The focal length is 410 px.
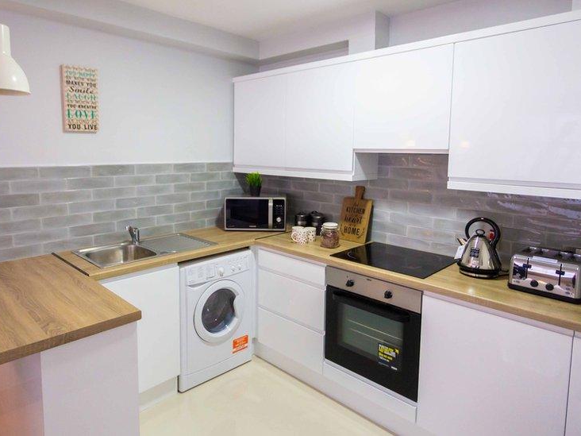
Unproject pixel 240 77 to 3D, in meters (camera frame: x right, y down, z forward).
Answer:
(-0.41, -1.14, 3.35)

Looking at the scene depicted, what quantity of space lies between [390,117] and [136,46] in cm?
179

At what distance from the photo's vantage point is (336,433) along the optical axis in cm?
235

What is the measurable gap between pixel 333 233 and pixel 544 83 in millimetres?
1414

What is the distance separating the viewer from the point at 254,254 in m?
3.02

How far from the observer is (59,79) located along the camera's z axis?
8.19ft

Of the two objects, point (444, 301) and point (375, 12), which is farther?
point (375, 12)

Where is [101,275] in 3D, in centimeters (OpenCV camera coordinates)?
(-100, 30, 217)

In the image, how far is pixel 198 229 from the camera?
3.36m

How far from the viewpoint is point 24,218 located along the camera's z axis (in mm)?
2417

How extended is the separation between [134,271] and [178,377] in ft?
2.73

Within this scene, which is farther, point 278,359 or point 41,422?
point 278,359

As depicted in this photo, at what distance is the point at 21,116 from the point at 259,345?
2.17m

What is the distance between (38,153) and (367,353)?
2283 mm

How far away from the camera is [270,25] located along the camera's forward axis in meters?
2.98

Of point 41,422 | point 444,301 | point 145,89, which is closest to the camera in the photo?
point 41,422

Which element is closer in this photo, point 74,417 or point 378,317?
point 74,417

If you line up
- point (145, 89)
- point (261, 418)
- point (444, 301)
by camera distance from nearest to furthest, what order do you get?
point (444, 301) → point (261, 418) → point (145, 89)

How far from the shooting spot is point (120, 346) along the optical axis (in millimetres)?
1597

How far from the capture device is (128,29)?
2.61 meters

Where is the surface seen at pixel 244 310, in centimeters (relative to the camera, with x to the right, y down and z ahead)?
(-33, 67, 298)

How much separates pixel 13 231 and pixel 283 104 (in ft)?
6.33

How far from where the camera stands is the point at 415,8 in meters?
2.59
